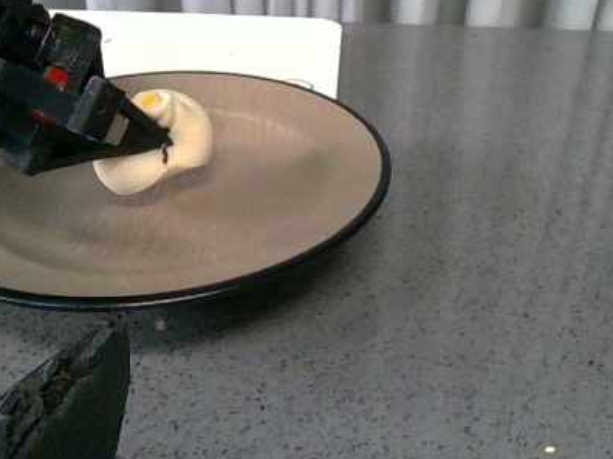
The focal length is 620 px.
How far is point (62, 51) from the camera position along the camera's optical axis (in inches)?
9.68

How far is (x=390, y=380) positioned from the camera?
9.76 inches

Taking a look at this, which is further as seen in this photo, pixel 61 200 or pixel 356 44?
pixel 356 44

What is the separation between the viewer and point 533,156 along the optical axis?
0.423 meters

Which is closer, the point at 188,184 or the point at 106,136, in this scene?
the point at 106,136

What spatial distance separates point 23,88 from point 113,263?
0.085 metres

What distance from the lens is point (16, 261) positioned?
246mm

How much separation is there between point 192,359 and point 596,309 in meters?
0.185

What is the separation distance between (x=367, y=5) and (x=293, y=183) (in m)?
0.468

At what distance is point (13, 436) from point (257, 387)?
0.177 m

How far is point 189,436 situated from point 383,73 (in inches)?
16.89

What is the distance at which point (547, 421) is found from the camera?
232mm

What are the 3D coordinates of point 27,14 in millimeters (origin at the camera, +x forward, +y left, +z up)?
(237, 109, 84)

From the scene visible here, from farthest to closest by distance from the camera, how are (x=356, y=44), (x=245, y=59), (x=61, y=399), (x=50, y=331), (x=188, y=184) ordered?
(x=356, y=44)
(x=245, y=59)
(x=188, y=184)
(x=50, y=331)
(x=61, y=399)

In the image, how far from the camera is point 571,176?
39.9 cm

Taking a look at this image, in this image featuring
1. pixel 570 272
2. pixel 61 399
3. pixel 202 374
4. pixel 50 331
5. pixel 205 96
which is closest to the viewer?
pixel 61 399

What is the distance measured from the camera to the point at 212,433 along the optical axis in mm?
227

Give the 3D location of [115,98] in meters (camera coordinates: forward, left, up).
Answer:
(0.261, 0.081, 0.056)

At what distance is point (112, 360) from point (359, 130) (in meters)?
0.256

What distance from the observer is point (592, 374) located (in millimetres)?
251

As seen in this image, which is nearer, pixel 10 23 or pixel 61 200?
pixel 10 23

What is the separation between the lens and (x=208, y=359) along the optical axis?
0.843 feet

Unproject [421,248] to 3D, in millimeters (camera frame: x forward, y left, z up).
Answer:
(328, -61, -10)
